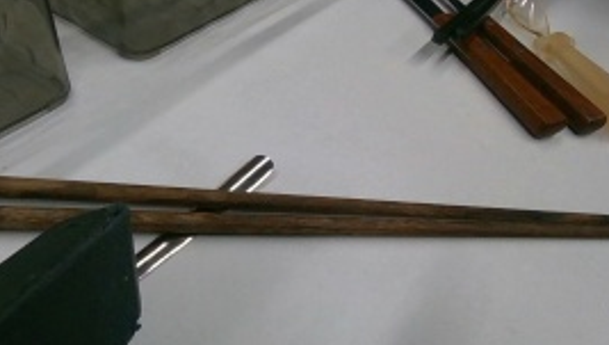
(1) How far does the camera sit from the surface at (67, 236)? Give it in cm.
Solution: Around 7.3 cm.
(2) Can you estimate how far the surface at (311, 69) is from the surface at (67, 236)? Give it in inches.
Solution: Around 7.3 in.
